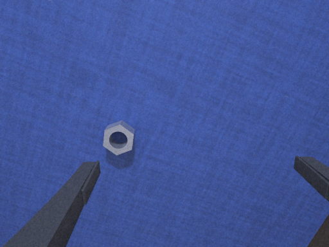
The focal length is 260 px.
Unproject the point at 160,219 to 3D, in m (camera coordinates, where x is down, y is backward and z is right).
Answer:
(0.101, -0.270, -0.004)

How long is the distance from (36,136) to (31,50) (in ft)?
0.25

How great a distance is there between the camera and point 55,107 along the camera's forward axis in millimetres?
231

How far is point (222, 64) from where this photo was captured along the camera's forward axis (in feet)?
0.74

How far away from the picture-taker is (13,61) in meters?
0.22

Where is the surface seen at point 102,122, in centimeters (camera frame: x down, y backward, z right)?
(-0.1, -23.7, -5.7)

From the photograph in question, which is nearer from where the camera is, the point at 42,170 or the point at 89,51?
the point at 89,51

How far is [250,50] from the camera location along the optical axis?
0.22 m

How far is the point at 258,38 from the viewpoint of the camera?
219mm

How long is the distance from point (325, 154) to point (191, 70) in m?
0.16

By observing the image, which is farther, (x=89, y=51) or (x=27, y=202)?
(x=27, y=202)

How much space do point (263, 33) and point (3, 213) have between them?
302 millimetres

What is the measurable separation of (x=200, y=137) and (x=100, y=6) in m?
0.14

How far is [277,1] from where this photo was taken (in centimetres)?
21.1

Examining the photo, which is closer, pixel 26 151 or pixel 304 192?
pixel 26 151

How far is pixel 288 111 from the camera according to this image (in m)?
0.24

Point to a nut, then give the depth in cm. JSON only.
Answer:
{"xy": [117, 145], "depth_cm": 23.6}

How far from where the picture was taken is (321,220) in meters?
0.28
